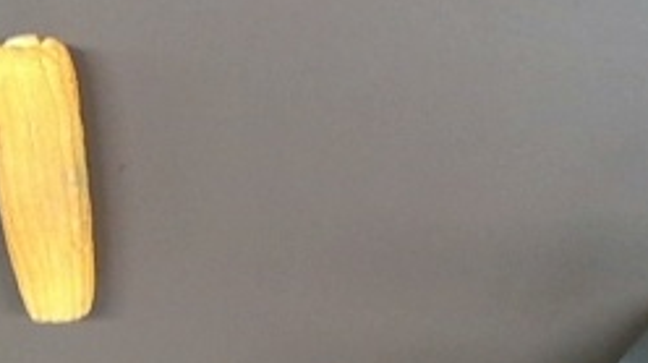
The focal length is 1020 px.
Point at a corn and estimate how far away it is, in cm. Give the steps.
Pixel: (27, 74)
Endpoints: (21, 38), (61, 320)
Size in pixels = sqrt((61 - 21)^2 + (320 - 38)^2) = 285 px
Physical size: about 15.5 cm
Depth = focal length * physical size / size in pixels = 1020 * 15.5 / 285 = 55.5 cm
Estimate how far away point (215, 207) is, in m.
0.582
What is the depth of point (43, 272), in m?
0.546
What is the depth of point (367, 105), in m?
0.577
